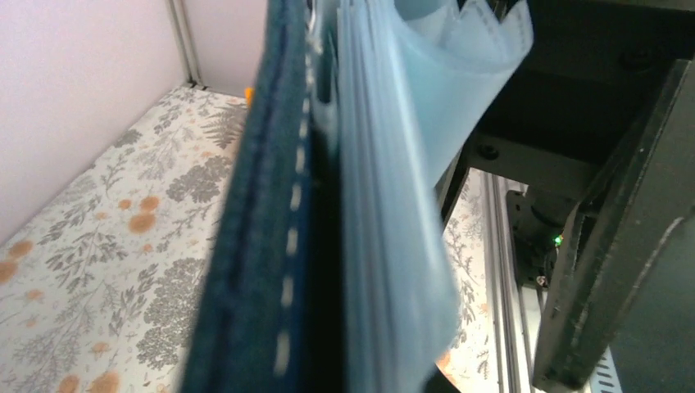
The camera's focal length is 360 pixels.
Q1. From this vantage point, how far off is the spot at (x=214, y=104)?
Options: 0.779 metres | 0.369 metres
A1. 0.779 metres

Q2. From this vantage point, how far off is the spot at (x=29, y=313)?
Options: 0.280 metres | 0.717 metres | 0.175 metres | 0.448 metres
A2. 0.448 metres

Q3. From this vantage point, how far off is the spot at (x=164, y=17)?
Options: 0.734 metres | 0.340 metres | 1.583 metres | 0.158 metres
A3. 0.734 metres

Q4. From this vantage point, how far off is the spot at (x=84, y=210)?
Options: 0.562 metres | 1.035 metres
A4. 0.562 metres

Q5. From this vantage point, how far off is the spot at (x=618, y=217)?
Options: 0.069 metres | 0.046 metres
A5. 0.069 metres

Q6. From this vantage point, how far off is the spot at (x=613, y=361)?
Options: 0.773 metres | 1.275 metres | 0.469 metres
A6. 0.469 metres

